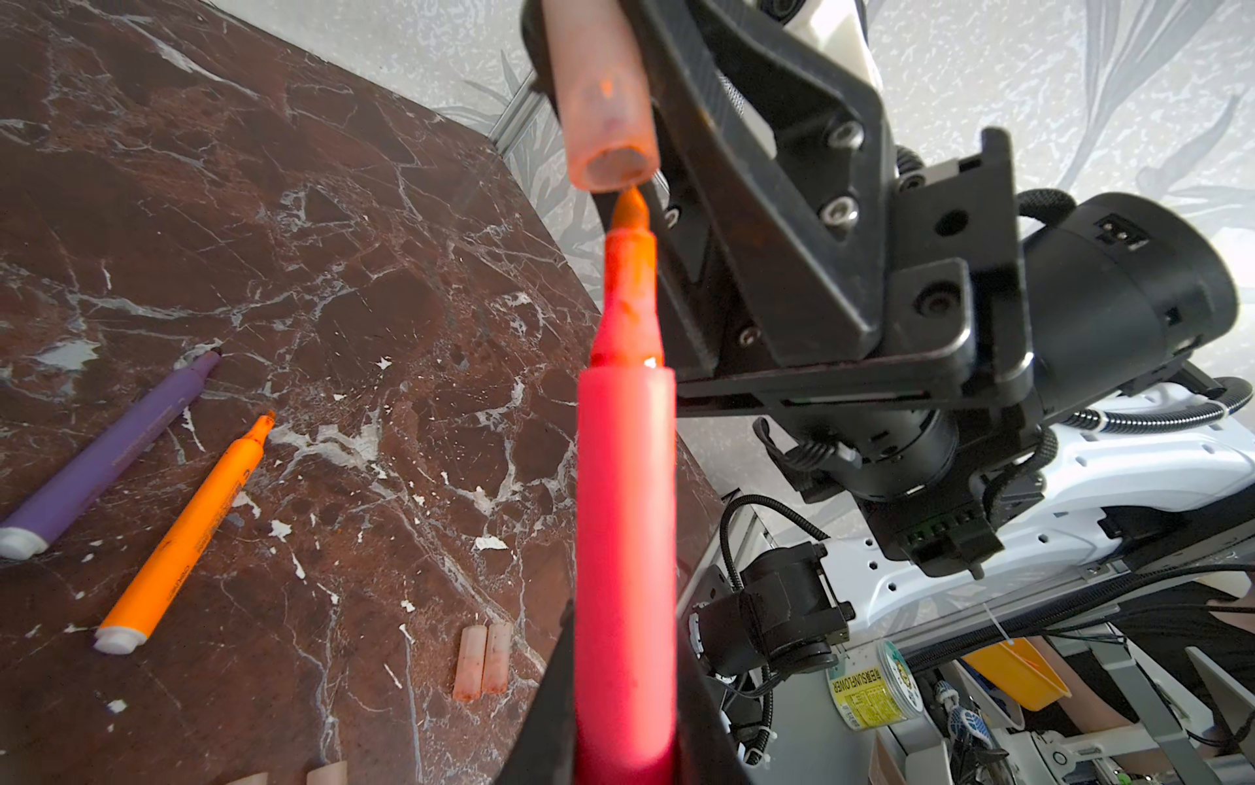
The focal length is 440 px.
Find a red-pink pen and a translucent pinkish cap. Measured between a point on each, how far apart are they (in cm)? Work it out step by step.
Red-pink pen: at (625, 543), depth ≈ 6.1 cm
Translucent pinkish cap: at (605, 102), depth ≈ 6.7 cm
Difference in the image plane ≈ 6.1 cm
Depth difference = 6.7 - 6.1 = 0.6 cm
Total distance = √(difference in the image plane² + depth difference²) = √(6.1² + 0.6²) = 6.1 cm
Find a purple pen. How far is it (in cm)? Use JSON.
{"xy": [108, 455], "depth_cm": 20.1}
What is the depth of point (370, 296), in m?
0.38
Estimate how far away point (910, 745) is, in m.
0.63
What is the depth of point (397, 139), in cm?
54.2
